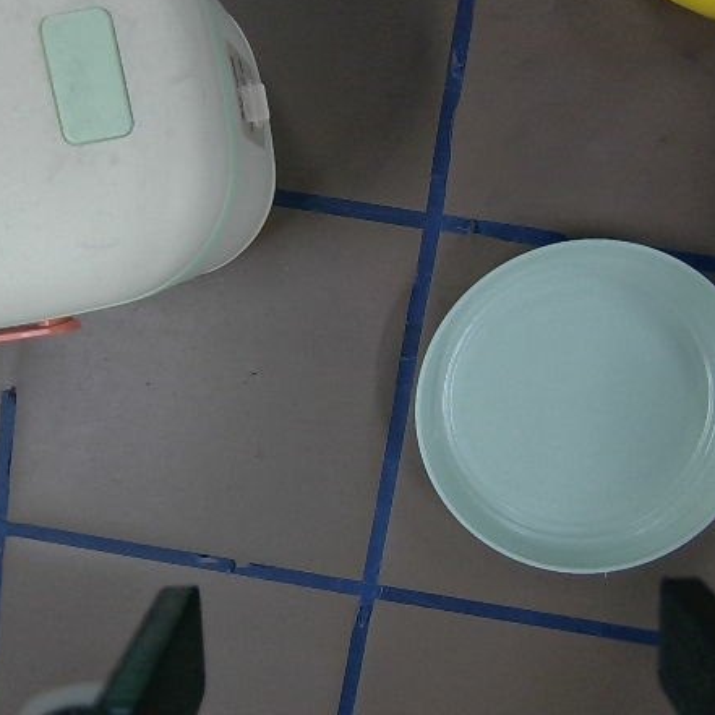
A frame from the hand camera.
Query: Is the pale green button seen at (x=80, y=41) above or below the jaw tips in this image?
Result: Above.
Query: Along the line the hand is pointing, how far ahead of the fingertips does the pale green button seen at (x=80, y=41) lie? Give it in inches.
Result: 4.7 in.
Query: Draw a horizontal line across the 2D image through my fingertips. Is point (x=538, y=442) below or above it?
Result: Above.
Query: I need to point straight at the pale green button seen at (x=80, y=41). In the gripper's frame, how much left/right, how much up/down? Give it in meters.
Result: Left by 0.113 m, up by 0.145 m.
